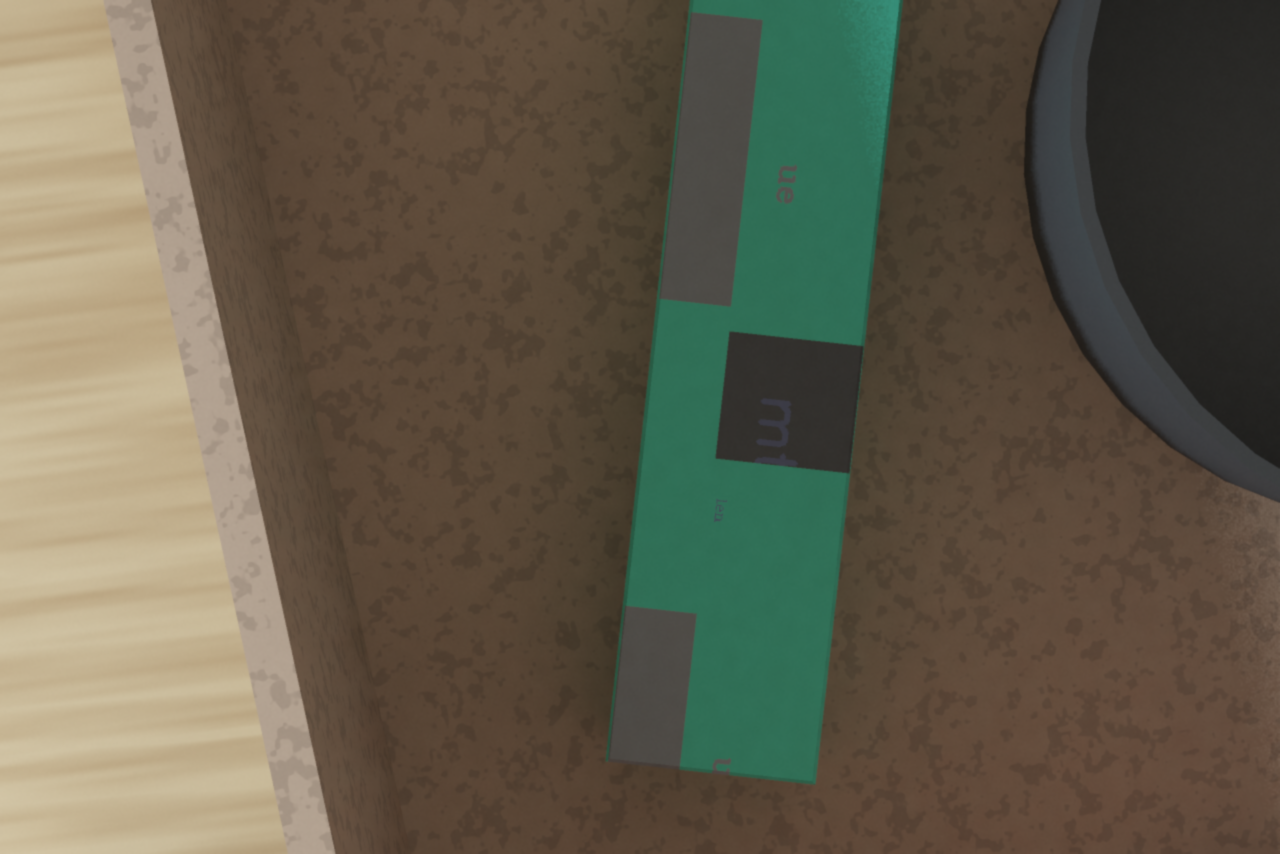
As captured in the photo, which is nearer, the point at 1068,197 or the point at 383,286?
the point at 1068,197

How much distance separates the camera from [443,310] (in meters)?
0.67

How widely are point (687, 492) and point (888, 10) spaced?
11.1 centimetres

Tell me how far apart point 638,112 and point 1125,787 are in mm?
188

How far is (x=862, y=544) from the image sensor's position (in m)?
0.67

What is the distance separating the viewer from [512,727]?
0.67 meters

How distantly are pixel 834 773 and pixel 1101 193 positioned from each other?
143 mm

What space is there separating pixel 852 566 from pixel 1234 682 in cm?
9.0

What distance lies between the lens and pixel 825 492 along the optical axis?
629mm

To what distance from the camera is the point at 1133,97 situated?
0.66 metres

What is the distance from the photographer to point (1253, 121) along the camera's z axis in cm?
66.0

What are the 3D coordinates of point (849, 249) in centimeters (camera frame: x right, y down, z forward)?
(4.5, -3.8, 62.8)

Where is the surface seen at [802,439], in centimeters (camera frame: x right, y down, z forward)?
(3.5, 0.3, 62.8)

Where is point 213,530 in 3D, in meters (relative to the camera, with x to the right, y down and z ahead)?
(-0.097, 0.023, 0.670)

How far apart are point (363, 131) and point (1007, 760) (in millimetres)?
203

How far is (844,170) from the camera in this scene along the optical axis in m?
0.63

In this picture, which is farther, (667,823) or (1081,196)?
(667,823)

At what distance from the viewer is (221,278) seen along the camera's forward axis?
0.56 meters

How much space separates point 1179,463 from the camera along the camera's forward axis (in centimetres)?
66.5

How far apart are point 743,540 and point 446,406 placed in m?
0.08

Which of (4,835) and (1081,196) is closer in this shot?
(1081,196)
